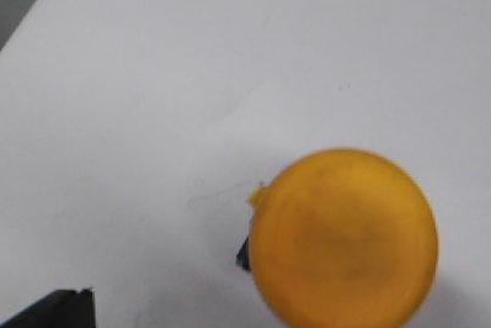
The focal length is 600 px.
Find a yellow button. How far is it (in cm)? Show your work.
Location: (345, 247)
Edge pixels: (249, 246), (437, 246)
Size in the image = 437 - 249 = 188 px
Physical size ≈ 3.8 cm
Distance = focal length × physical size / size in the image = 600 × 3.8 / 188 = 12.1 cm
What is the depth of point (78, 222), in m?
0.188
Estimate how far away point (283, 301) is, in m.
0.118
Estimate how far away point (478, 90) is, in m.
0.208
